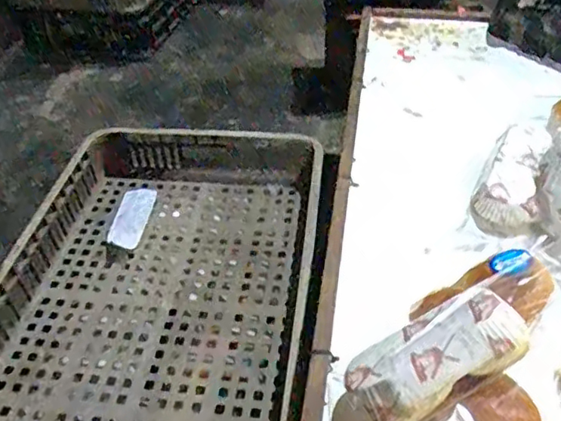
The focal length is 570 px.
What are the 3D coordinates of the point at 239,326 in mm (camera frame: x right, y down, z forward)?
(-56, 159, 795)

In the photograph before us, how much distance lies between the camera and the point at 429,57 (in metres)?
0.908

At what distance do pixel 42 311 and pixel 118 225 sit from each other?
0.579 feet

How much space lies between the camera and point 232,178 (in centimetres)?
98.8

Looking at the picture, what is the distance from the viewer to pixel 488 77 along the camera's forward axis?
33.17 inches

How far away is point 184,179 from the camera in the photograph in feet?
3.273

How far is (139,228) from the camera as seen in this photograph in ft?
3.034

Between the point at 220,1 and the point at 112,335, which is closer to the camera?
the point at 112,335

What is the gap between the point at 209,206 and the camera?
0.967 m

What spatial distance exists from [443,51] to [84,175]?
2.071 ft

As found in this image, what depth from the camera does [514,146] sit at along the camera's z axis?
65.9 cm

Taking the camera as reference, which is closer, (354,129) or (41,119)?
(354,129)

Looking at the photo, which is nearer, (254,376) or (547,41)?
(254,376)

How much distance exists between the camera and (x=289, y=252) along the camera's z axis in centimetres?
87.6

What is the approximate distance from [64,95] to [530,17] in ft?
3.452

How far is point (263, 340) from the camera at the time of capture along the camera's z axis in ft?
2.533

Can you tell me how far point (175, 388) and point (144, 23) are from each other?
100.4 centimetres

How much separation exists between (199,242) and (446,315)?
1.717 feet

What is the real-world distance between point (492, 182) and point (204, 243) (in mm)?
458

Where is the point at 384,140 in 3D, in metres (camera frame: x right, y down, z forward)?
(0.137, -0.093, 0.748)

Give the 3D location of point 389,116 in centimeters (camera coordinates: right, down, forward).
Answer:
(15.0, -13.1, 78.4)

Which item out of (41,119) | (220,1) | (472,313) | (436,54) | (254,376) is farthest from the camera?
(220,1)

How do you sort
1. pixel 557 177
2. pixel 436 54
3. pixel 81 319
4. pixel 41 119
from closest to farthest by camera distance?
pixel 557 177, pixel 81 319, pixel 436 54, pixel 41 119
